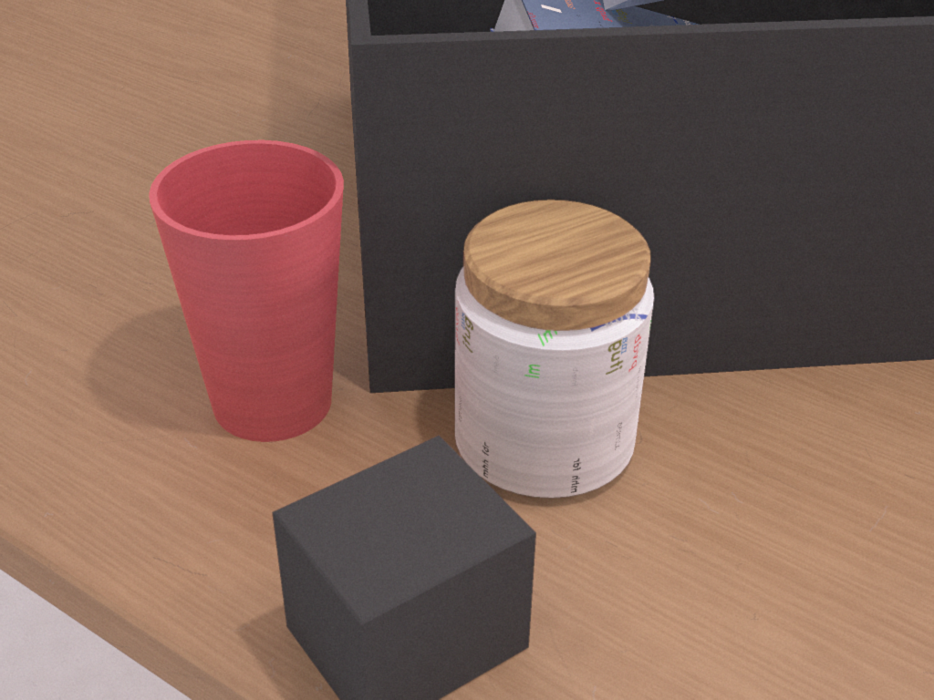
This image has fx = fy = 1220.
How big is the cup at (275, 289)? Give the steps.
True span ≈ 12.7 cm
Edge pixels: (231, 142), (317, 424)
Apparent span = sqrt((317 - 231)^2 + (424 - 142)^2) = 295 px
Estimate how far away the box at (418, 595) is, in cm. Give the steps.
True span ≈ 8.4 cm
Edge pixels: (361, 471), (460, 687)
Apparent span = sqrt((460 - 361)^2 + (687 - 471)^2) = 238 px
Depth = focal length * true span / apparent span = 1220 * 8.4 / 238 = 43.1 cm
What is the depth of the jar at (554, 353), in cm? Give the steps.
True span ≈ 12.0 cm
Edge pixels: (554, 200), (554, 497)
Apparent span = 497 - 200 = 297 px
Depth = focal length * true span / apparent span = 1220 * 12.0 / 297 = 49.3 cm
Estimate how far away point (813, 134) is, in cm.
49.7
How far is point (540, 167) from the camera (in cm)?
49.4
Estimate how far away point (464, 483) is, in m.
0.425
